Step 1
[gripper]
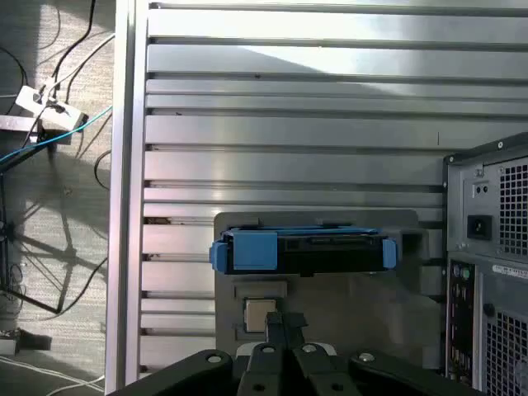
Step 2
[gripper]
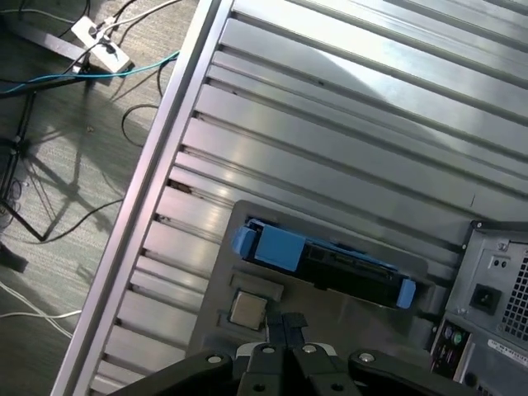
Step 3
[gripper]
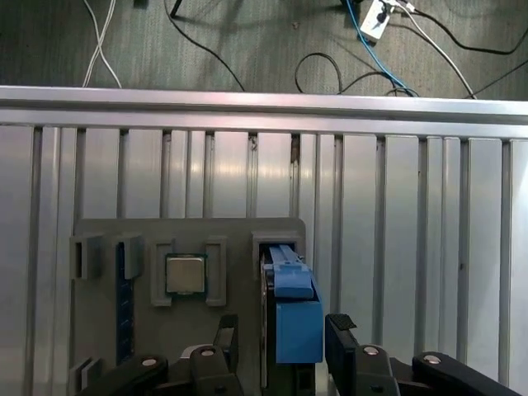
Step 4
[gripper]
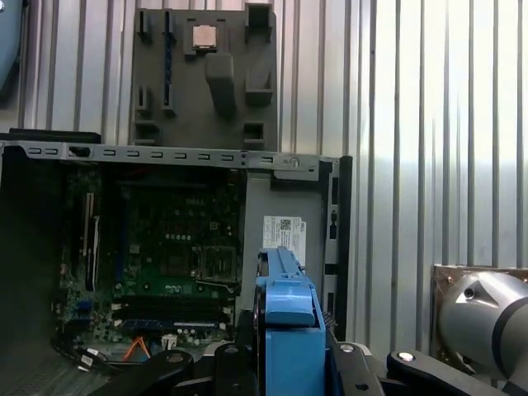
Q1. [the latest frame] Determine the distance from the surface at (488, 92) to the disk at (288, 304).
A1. They're about 56.4cm apart.

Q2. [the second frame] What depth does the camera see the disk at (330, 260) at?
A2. About 20.0cm from the camera.

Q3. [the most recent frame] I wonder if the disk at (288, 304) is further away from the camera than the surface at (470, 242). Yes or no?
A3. no

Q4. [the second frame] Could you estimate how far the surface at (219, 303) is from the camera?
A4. That's 34.0cm.

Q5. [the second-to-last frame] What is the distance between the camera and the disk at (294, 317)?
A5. It's about 14.2cm away.

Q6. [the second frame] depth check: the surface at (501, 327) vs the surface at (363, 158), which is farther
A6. The surface at (363, 158) is farther.

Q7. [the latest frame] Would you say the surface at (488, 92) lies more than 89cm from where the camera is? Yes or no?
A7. no

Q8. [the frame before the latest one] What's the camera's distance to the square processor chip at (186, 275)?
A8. It's about 28.0cm away.

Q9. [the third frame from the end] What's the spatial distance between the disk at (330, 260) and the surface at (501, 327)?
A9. ~20.4cm

